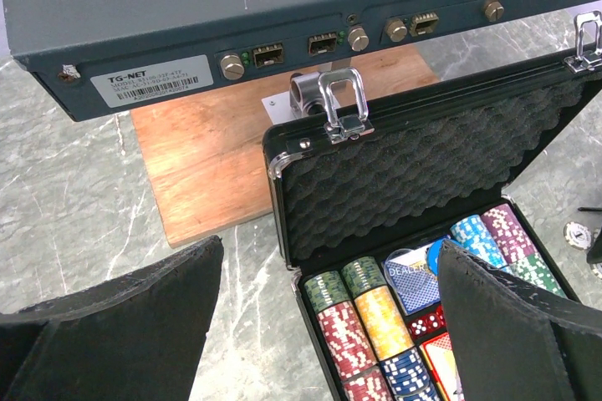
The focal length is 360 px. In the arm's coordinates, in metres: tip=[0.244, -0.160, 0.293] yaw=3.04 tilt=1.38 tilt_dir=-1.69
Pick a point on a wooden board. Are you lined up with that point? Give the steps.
Wooden board: at (201, 129)
Where the gripper would land if lowered straight down: (305, 338)
Gap right in the image ~ -0.158 m
Gap up in the image ~ 0.258 m
Image right, in the arm's axes = (cos(yaw), sin(yaw)) = (cos(3.04), sin(3.04)) = (-0.995, 0.101)
Image up, in the arm's axes = (-sin(yaw), cos(yaw)) = (-0.101, -0.995)
Move = gap right * image right + gap up * image up = -0.158 * (-0.995, 0.101) + 0.258 * (-0.101, -0.995) = (0.131, -0.273) m
Target = tip + move = (0.244, -0.160) + (0.131, -0.273) = (0.375, -0.433) m
Distance to move = sqrt(0.131**2 + (-0.273)**2) = 0.303 m
Lined up (within 0.02 m)? 0.303 >= 0.02, so no
